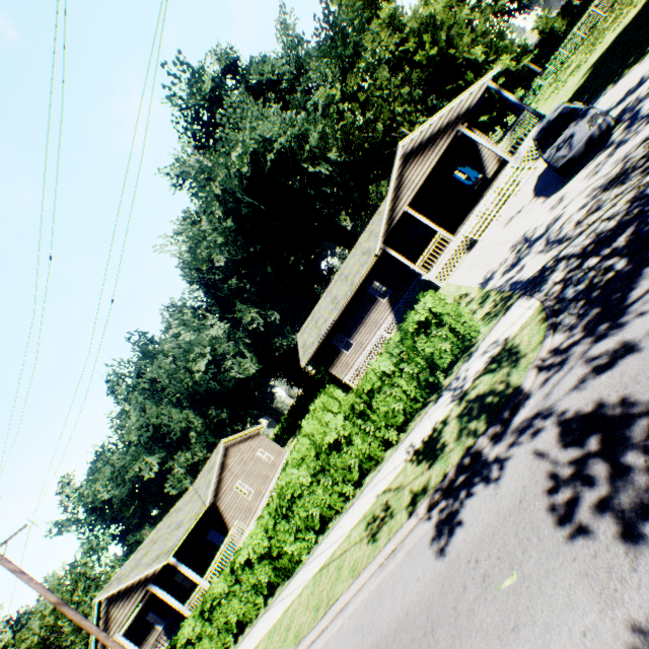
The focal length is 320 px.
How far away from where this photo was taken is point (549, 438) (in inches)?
203

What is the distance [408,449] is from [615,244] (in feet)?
22.6

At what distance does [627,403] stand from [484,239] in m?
14.7

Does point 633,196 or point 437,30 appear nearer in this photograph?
point 633,196

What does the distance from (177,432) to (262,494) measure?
125 ft

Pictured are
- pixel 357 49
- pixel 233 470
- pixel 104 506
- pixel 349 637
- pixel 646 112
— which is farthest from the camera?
pixel 104 506

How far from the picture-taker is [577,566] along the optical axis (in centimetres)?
366

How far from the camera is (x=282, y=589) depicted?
38.7ft

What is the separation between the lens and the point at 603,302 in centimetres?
588

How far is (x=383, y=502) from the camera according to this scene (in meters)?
8.73

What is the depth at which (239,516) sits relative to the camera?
2377 cm

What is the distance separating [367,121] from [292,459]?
3420 centimetres

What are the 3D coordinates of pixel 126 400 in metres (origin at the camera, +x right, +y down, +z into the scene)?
(-39.06, 14.89, 63.94)

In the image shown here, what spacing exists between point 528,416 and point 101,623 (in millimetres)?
28614

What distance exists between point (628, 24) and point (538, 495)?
26.4 meters

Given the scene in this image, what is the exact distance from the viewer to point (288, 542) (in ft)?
38.4

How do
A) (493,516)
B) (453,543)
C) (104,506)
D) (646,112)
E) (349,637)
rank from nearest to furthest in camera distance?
1. (493,516)
2. (453,543)
3. (349,637)
4. (646,112)
5. (104,506)

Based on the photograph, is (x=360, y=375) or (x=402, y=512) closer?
(x=402, y=512)

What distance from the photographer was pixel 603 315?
18.6ft

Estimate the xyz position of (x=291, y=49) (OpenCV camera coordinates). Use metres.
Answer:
(-4.49, -37.52, 44.22)

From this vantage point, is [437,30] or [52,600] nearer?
[52,600]

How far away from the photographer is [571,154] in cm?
1066

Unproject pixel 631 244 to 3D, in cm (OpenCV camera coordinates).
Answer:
(582, -151, 616)
